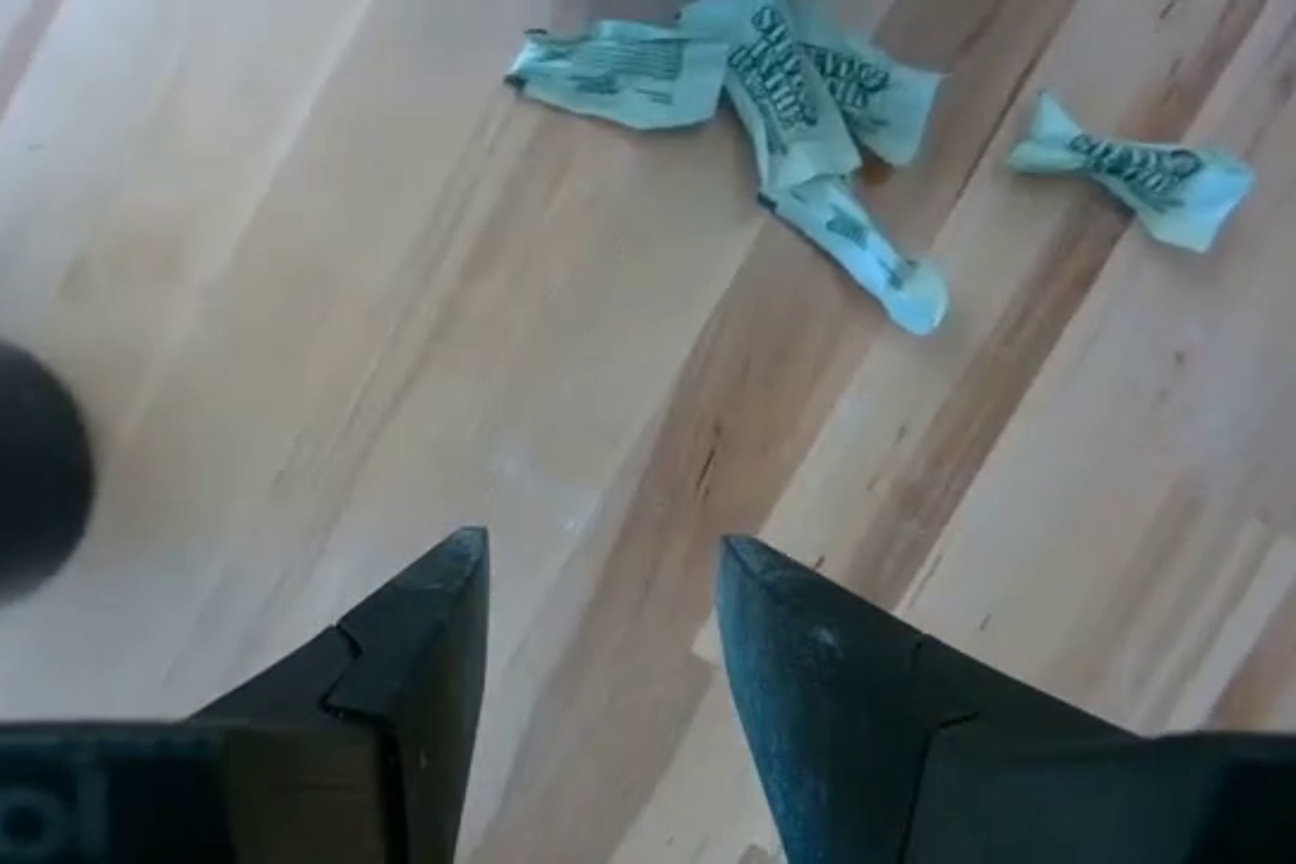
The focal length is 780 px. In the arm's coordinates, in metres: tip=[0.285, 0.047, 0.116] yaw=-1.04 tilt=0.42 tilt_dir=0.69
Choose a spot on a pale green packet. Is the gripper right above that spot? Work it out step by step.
Pale green packet: at (1179, 183)
Going straight down, the gripper lands at: (609, 530)
Offset right in the picture: about 0.154 m
Offset up in the picture: about 0.093 m
Picture right, in the arm's axes = (cos(yaw), sin(yaw)) = (cos(-1.04), sin(-1.04)) = (0.506, -0.862)
Picture up, in the arm's axes = (-sin(yaw), cos(yaw)) = (0.862, 0.506)
Move = offset right * picture right + offset up * picture up = 0.154 * (0.506, -0.862) + 0.093 * (0.862, 0.506) = (0.158, -0.086) m
Goal = tip + move = (0.285, 0.047) + (0.158, -0.086) = (0.443, -0.039) m
Distance to move = sqrt(0.158^2 + (-0.086)^2) = 0.180 m
Lined up (within 0.02 m)? 0.180 >= 0.02, so no
